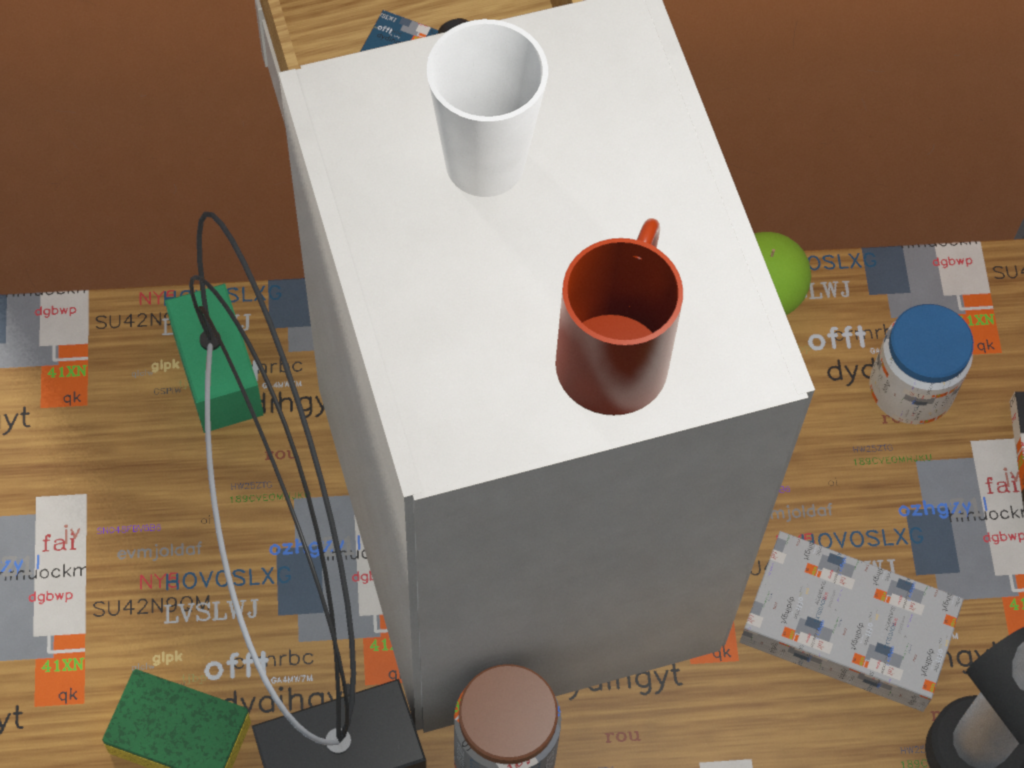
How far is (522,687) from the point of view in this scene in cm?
162.2

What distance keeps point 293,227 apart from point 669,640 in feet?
2.38

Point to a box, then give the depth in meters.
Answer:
(852, 621), 1.764 meters

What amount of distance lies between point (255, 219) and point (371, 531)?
630mm

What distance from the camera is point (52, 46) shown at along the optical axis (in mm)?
1921

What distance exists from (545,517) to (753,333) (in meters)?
0.18

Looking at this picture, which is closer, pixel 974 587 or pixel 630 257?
pixel 630 257

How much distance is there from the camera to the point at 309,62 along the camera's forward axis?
1673mm

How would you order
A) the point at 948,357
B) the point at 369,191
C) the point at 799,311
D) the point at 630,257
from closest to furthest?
the point at 630,257 < the point at 369,191 < the point at 948,357 < the point at 799,311

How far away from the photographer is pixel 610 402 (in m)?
1.32

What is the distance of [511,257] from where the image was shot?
1387 millimetres

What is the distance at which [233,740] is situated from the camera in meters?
1.71

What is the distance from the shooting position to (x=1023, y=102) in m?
2.13

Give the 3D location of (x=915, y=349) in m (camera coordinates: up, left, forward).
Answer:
(0.029, -0.338, 1.810)

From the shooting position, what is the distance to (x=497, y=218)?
4.592ft

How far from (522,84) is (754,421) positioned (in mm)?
259

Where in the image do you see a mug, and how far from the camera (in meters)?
(618, 308), 1.358 meters

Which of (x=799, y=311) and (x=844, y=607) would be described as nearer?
(x=844, y=607)

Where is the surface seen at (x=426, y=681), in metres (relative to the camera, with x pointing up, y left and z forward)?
(-0.225, 0.065, 1.635)
